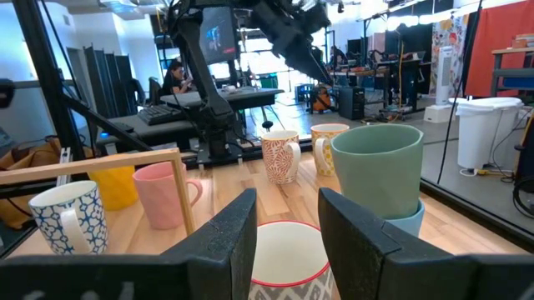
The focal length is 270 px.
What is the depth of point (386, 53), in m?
4.350
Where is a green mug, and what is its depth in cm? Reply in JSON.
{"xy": [388, 191], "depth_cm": 25.9}
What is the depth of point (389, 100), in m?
4.680
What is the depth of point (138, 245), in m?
0.428
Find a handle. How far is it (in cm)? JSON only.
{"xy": [73, 232], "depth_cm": 36.1}
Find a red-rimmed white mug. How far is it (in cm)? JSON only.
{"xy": [292, 271], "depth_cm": 20.1}
